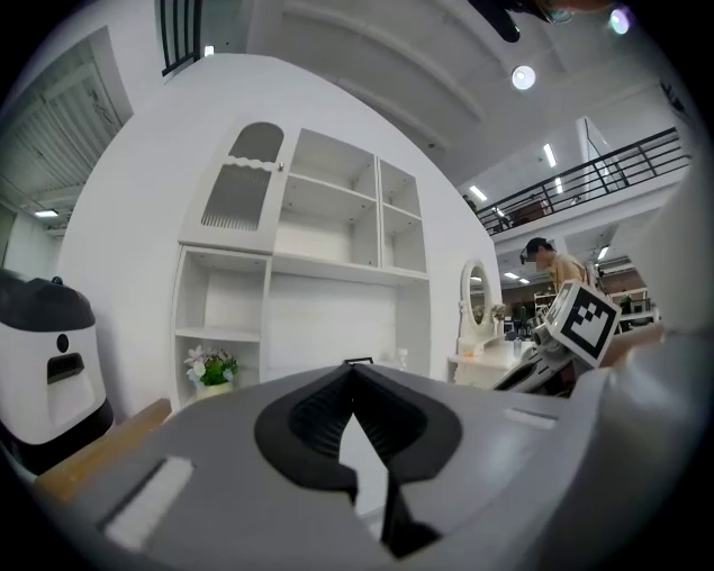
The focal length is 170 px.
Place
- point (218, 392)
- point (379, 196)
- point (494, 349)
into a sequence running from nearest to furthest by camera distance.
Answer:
point (218, 392)
point (379, 196)
point (494, 349)

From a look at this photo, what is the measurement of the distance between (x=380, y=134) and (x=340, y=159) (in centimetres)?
82.5

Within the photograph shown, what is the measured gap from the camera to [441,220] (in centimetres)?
134.3

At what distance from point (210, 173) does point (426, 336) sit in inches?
42.83

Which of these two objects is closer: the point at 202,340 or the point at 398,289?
the point at 202,340

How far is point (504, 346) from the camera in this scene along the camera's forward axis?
1280mm

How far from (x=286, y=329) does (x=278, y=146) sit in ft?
2.487

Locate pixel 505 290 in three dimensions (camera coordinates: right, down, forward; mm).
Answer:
(5527, 203, 5183)

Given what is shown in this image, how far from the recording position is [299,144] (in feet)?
2.199

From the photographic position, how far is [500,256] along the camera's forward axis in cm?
370.2

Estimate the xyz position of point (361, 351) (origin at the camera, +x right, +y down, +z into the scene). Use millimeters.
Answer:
(24, 339, 841)

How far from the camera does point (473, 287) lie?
4.911 feet

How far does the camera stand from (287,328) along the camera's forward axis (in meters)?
0.694

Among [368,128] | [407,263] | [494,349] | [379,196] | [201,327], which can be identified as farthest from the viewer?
[494,349]

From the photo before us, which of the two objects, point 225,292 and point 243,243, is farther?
point 225,292

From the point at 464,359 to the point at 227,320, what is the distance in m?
1.466

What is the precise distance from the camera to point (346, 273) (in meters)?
0.707

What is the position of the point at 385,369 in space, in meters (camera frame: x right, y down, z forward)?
(0.018, 0.053, 0.101)

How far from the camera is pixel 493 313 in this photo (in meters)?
1.449

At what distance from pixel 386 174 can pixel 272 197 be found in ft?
2.261

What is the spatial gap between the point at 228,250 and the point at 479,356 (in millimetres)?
1608

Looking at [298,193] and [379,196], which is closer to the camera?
[298,193]

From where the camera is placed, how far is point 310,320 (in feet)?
2.452
